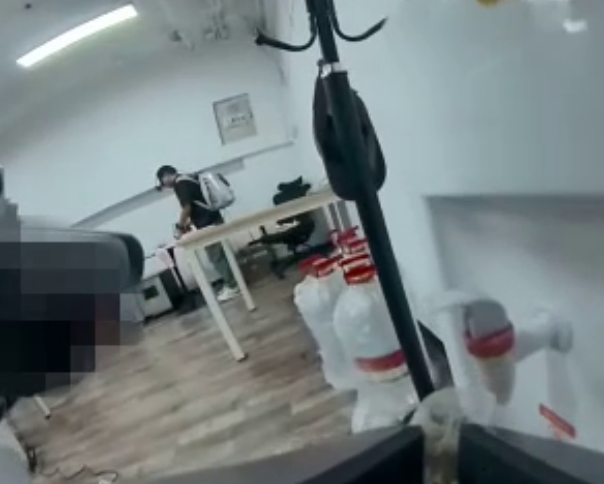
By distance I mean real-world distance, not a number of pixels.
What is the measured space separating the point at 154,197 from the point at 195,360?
2.763 meters

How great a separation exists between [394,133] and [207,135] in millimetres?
3795

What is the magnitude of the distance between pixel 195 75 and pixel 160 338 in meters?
3.138

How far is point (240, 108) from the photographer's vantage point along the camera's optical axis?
4.212m

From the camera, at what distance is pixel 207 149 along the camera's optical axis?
4253mm

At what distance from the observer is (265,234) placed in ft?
13.044

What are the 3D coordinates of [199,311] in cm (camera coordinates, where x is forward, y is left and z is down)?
(355.4, 113.8, 72.7)

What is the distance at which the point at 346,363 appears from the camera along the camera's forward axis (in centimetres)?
115.9

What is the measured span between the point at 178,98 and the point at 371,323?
13.891ft

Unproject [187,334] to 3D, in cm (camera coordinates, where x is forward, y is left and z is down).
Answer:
(288.9, 105.9, 79.1)

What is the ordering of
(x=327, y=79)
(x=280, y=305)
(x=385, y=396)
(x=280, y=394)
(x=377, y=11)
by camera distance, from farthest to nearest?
(x=280, y=305) > (x=280, y=394) > (x=385, y=396) > (x=377, y=11) > (x=327, y=79)

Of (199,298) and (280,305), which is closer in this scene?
(280,305)

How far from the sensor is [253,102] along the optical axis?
13.806ft

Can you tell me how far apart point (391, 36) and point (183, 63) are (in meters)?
4.125

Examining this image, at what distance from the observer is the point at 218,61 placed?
406.5 centimetres

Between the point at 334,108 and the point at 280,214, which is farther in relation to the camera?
the point at 280,214

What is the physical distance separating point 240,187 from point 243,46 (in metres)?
1.854

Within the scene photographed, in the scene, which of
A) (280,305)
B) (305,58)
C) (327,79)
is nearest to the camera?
(327,79)

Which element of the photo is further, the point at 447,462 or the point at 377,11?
the point at 377,11

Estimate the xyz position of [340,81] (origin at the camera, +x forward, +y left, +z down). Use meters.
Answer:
(0.602, -0.058, -0.320)

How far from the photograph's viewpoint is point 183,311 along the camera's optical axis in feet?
12.639

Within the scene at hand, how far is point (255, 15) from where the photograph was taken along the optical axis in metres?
3.810

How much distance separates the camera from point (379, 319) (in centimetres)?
88.5
